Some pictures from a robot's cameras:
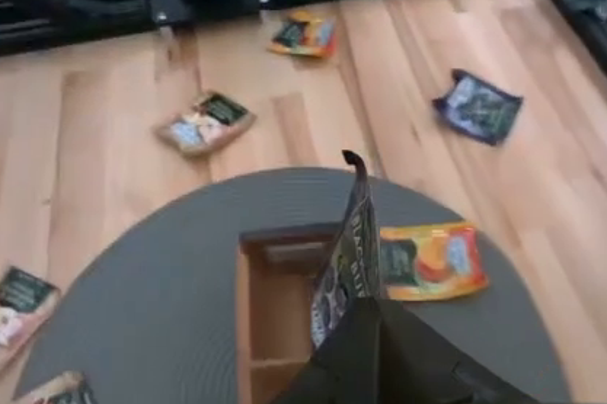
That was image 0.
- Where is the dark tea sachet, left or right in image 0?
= right
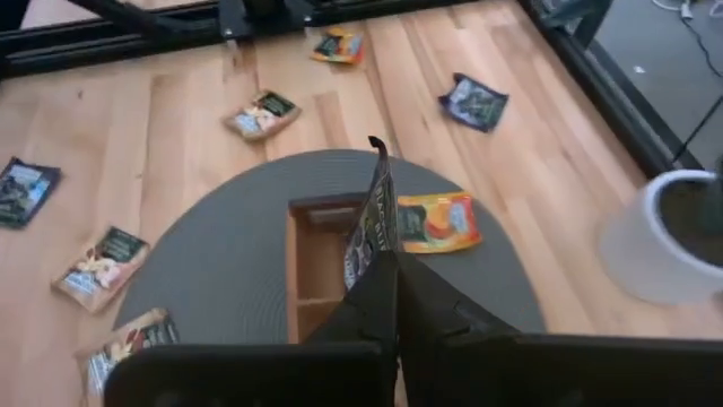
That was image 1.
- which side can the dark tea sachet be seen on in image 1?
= right
